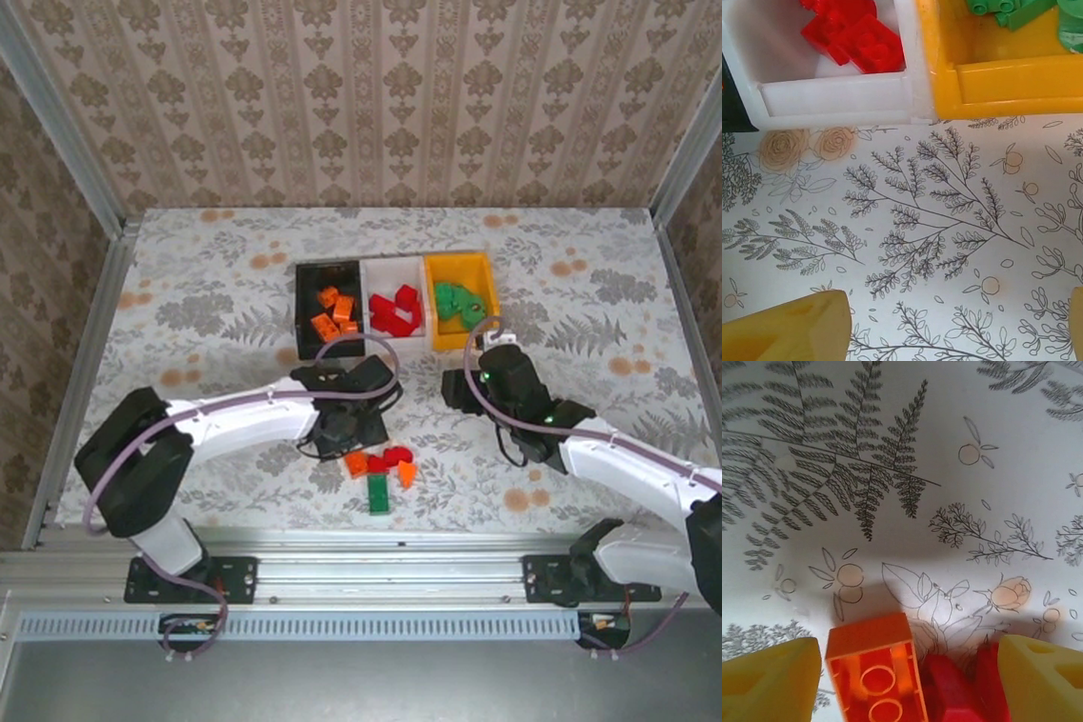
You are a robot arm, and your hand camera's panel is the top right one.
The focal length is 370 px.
The along-axis distance from the fingertips to the white bin near x=829, y=98 works out to 5.4 inches.
In the end effector's own frame, reaching the orange-yellow bin near x=1057, y=79 takes a move of 1.9 inches to the right, 1.3 inches up and 4.2 inches forward.
In the left-right direction, the white bin near x=829, y=98 is displaced from the claw by 2.8 inches to the left.
